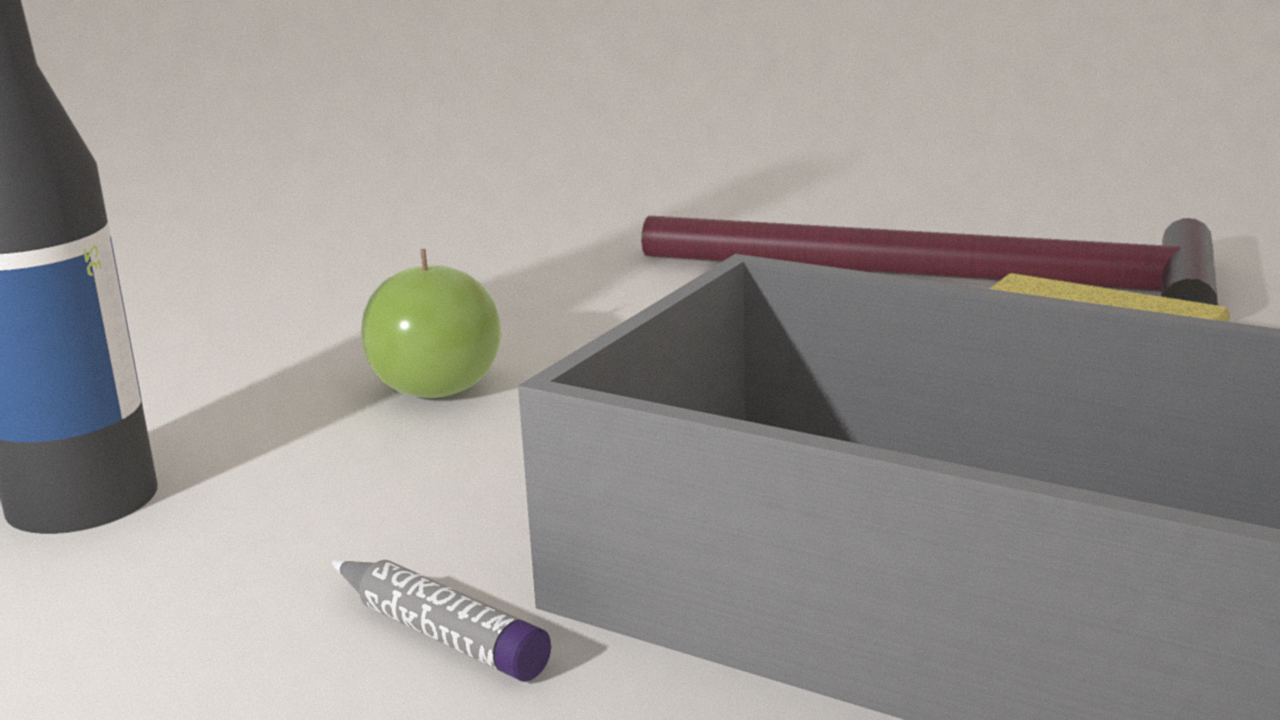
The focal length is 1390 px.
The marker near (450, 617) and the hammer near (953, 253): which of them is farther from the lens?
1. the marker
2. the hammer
2. the hammer
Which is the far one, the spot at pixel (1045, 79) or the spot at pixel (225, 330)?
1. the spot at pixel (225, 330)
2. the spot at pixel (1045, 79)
2. the spot at pixel (1045, 79)
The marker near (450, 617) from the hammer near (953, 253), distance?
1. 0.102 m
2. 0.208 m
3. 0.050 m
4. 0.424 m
4. 0.424 m
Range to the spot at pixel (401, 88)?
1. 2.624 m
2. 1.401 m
2. 1.401 m
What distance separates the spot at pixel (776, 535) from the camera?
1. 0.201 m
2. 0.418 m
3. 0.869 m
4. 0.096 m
2. 0.418 m
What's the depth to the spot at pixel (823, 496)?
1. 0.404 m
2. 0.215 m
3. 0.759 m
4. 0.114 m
1. 0.404 m
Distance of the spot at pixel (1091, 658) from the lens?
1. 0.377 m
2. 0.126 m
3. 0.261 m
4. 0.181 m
1. 0.377 m
